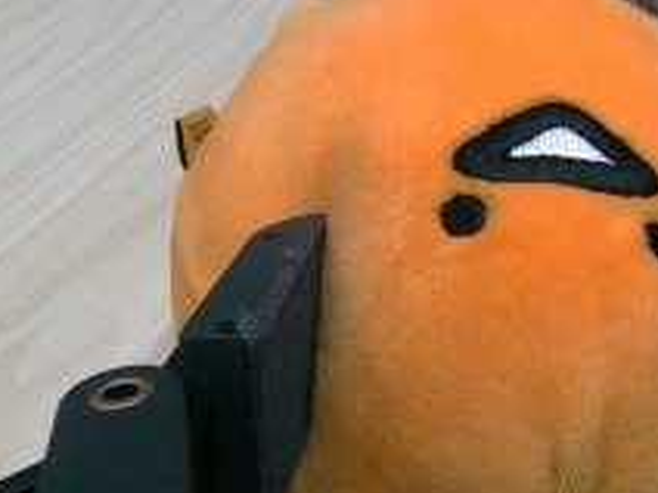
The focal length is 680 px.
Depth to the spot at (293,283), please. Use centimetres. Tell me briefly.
The camera is separated from the spot at (293,283) by 7.6cm.

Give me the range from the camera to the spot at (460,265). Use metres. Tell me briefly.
The spot at (460,265) sits 0.080m from the camera.

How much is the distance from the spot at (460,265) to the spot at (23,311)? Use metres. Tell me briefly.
The spot at (460,265) and the spot at (23,311) are 0.167m apart.

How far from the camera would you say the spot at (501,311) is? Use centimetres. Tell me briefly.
From the lens, the spot at (501,311) is about 7.7cm away.

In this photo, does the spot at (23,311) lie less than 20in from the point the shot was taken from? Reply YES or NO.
YES.

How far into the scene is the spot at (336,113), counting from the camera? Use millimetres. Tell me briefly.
Looking through the camera, the spot at (336,113) is about 94mm away.

